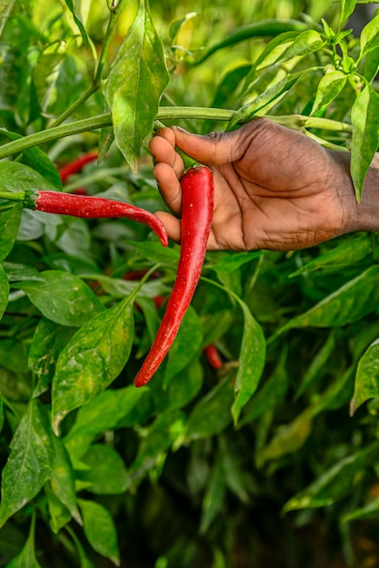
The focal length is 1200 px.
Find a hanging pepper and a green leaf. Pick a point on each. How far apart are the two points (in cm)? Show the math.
Hanging pepper: at (187, 263), depth ≈ 72.1 cm
Green leaf: at (92, 359), depth ≈ 77.5 cm
Difference in the image plane ≈ 8.7 cm
Depth difference = 77.5 − 72.1 = 5.4 cm
Straight-line distance = √(difference in the image plane² + depth difference²) = √(8.7² + 5.4²) = 10.2 cm
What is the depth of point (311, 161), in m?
0.772
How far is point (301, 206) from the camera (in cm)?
79.8
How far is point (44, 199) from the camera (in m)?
0.708
